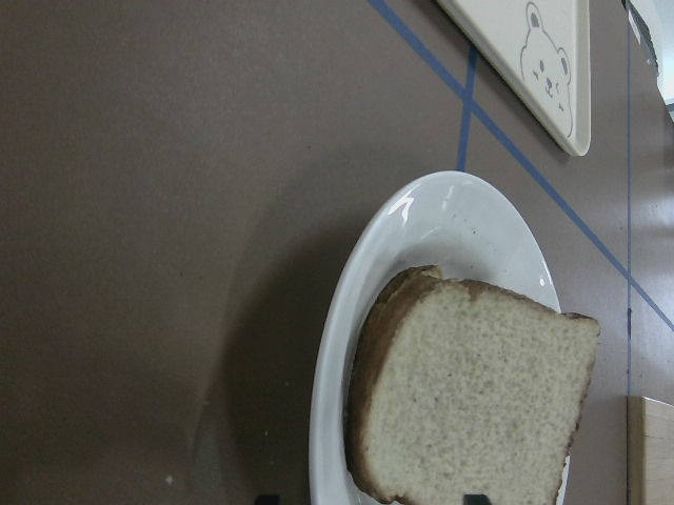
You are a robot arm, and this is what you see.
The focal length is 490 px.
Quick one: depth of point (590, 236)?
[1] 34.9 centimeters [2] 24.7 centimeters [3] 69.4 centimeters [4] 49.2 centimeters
4
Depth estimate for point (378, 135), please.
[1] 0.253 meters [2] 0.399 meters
1
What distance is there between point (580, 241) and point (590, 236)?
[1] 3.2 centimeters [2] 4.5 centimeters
1
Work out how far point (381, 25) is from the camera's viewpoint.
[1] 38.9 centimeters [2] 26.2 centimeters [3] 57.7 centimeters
2
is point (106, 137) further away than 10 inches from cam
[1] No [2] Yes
1
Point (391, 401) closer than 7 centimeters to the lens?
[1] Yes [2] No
2
